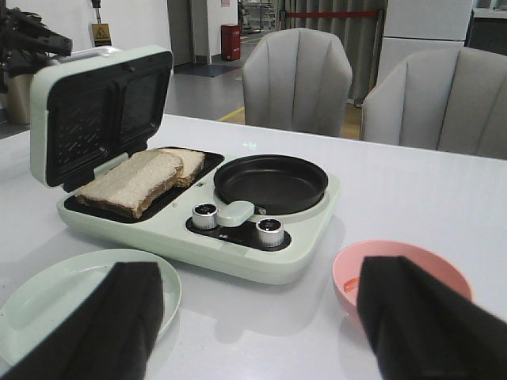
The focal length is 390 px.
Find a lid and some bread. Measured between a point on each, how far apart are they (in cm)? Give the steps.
Lid: pixel (97, 106), depth ≈ 50.1 cm
Bread: pixel (127, 189), depth ≈ 52.3 cm
Offset in the image plane ≈ 11.1 cm
Depth offset = 52.3 - 50.1 = 2.2 cm
Distance = √(offset in the image plane² + depth offset²) = √(11.1² + 2.2²) = 11.3 cm
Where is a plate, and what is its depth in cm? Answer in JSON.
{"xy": [51, 294], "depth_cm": 44.9}
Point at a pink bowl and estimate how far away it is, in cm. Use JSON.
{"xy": [347, 263], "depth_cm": 43.5}
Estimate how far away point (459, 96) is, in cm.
121.8
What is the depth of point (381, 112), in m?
1.256
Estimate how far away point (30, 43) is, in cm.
49.7
